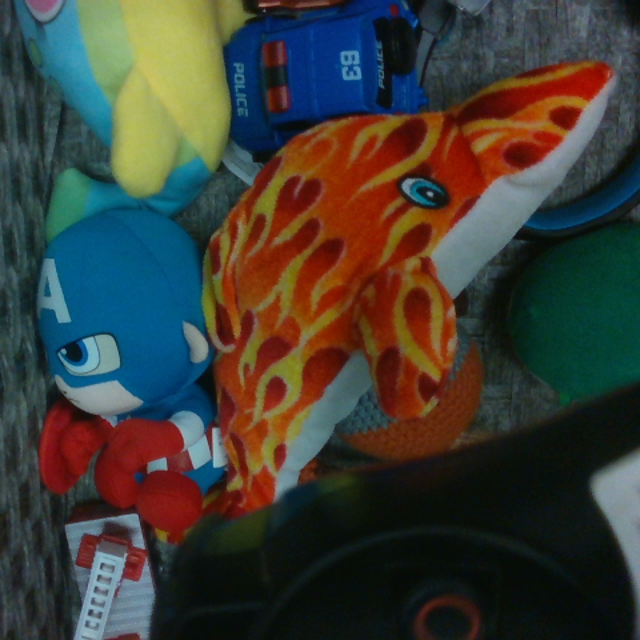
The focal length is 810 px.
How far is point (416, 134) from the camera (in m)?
0.310
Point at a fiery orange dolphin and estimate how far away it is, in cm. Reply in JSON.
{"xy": [362, 254], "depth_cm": 31.1}
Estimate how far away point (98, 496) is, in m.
0.473
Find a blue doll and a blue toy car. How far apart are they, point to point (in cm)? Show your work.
Blue doll: pixel (120, 300), depth ~ 35.6 cm
Blue toy car: pixel (328, 82), depth ~ 34.6 cm
Gap in the image plane ~ 13.0 cm
Depth gap = 35.6 - 34.6 = 1.0 cm
Total distance = sqrt(gap in the image plane**2 + depth gap**2) = sqrt(13.0**2 + 1.0**2) = 13.0 cm
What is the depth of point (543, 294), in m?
0.376
